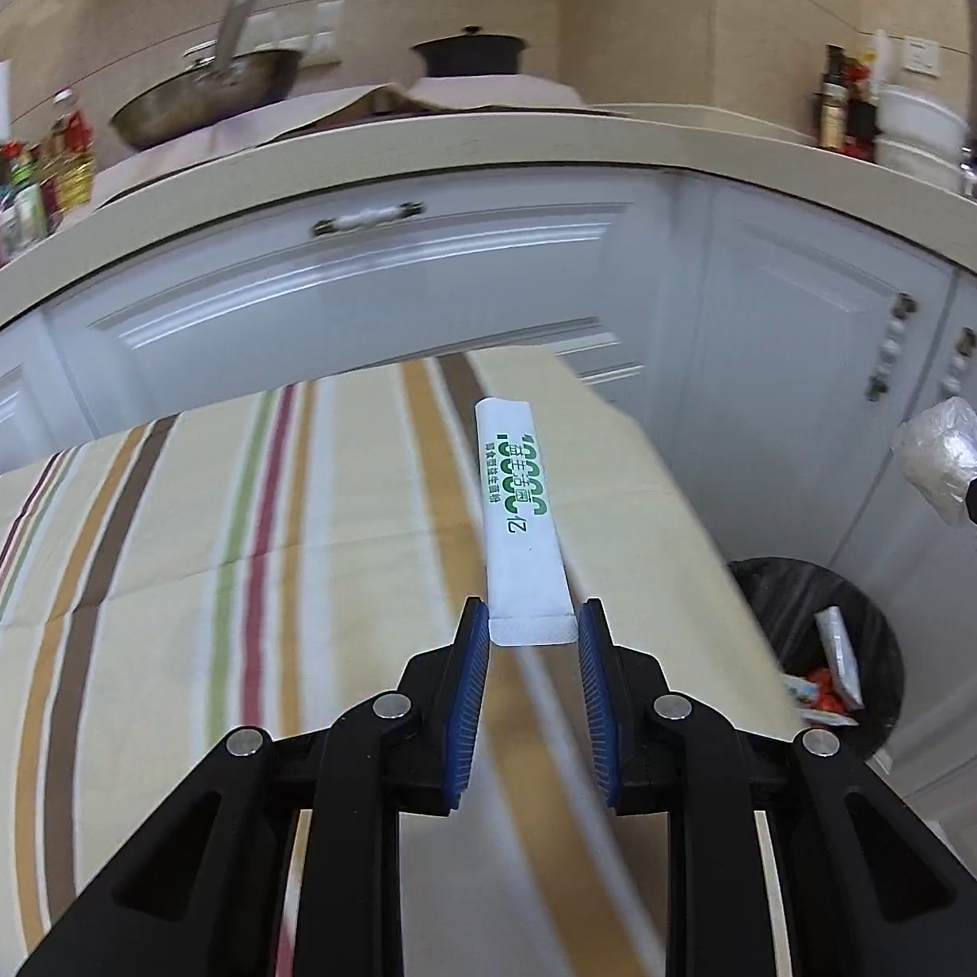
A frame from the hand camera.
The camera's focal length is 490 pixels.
Which direction, right or left, would a robot push the black trash bin at x=812, y=609 to get it to the long white sachet? Return JSON.
=> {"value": "left"}
would the black trash bin at x=812, y=609 travel farther from the camera or closer to it on its way to the long white sachet? Return JSON.
=> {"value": "closer"}
With the gripper fingers opening to 1.5 inches, is the long white sachet too wide to fit between them? Return JSON.
=> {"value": false}
